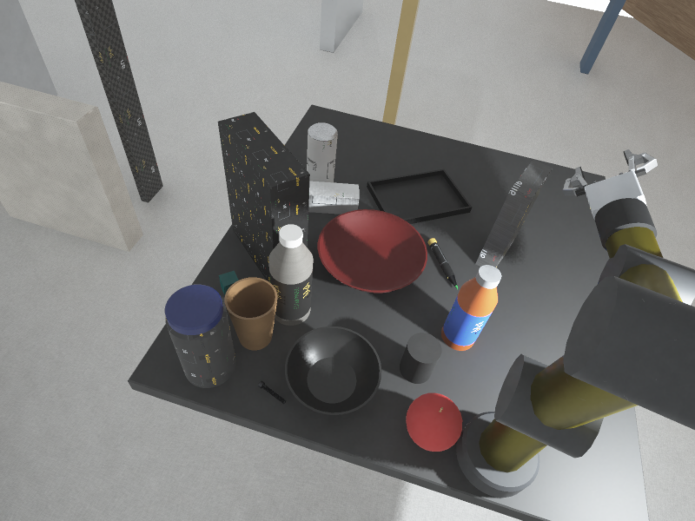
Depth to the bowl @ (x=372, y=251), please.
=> about 81.7 cm
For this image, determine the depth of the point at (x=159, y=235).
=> about 197.9 cm
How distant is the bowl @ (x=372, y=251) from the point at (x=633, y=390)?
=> about 55.4 cm
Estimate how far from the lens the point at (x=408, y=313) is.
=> about 74.2 cm
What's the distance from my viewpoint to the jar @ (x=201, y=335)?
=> about 53.2 cm
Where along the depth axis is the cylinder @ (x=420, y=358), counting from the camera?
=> about 62.1 cm
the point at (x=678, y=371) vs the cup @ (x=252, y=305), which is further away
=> the cup @ (x=252, y=305)
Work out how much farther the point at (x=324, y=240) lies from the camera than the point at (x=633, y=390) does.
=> about 50.0 cm
